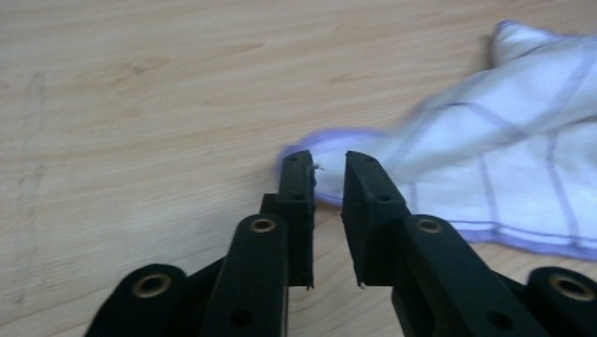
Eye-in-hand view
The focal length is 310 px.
- With the spot at (x=131, y=200) as zero, what's the depth of the spot at (x=37, y=78)? Reply in plain English.
- The spot at (x=37, y=78) is 4.3 cm farther back.
- How far from the camera would you say the spot at (x=490, y=212) is? Reply in plain English.
- It's about 17.1 cm away.
- Find the distance between the spot at (x=426, y=154) and the camera. Reply in plain English.
- Close to 17.7 cm.
- From the camera, how far is the spot at (x=529, y=95)? Reply in plain English.
- It's roughly 18.2 cm from the lens.
- distance from camera to the spot at (x=521, y=191)? Reply in plain English.
- 17.9 cm or so.
- How much distance separates the camera from the spot at (x=191, y=188)? Reply in plain English.
- Approximately 16.9 cm.
- What's the spatial distance between the spot at (x=37, y=78) and the spot at (x=490, y=212)? Reply in plain English.
- 29.9 cm
